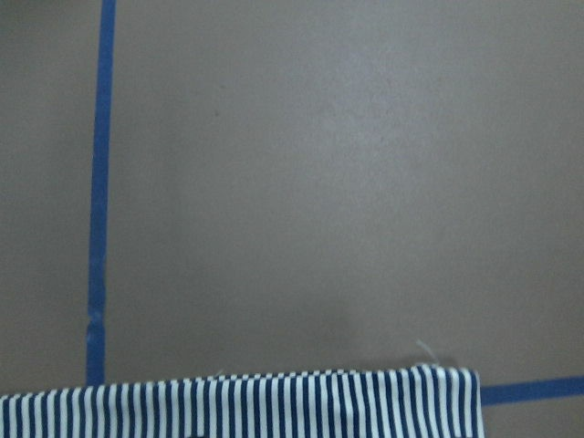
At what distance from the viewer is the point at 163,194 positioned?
259 millimetres

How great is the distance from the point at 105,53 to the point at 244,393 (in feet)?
0.79

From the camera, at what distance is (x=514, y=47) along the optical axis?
0.975 feet

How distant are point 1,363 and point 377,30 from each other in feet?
1.02

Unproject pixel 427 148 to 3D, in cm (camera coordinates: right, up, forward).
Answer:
(8.6, 4.5, 27.2)

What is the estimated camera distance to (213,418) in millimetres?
220

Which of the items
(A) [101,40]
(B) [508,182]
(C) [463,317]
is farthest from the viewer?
(A) [101,40]

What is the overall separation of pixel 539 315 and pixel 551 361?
25 millimetres

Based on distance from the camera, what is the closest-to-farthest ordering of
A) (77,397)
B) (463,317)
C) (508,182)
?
(77,397) → (463,317) → (508,182)

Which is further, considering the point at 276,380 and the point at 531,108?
the point at 531,108

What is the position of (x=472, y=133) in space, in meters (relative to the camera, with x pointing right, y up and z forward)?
(0.117, 0.055, 0.276)

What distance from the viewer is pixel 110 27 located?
296 millimetres

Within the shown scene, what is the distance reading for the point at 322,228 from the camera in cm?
25.4

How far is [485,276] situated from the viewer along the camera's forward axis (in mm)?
247

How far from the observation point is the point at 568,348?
235 millimetres

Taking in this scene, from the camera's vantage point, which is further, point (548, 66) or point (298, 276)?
point (548, 66)

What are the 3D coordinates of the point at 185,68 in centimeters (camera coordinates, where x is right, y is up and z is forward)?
(-7.3, 10.1, 28.6)

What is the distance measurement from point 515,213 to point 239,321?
179 millimetres

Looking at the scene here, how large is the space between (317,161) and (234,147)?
54 mm

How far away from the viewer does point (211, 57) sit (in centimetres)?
29.0

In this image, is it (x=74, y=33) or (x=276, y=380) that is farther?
(x=74, y=33)

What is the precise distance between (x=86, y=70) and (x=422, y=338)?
0.901ft

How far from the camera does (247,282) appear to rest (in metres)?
0.24
